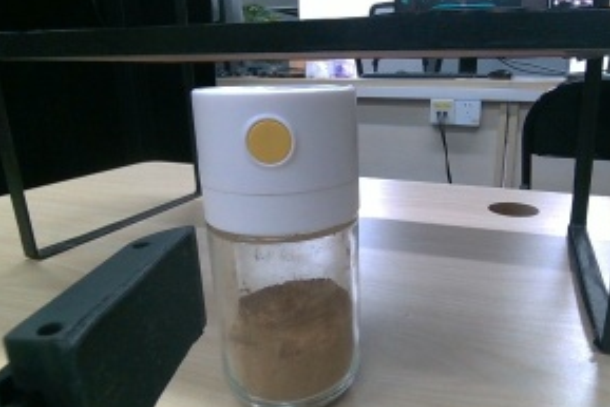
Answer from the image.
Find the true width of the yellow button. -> 1.7 cm.
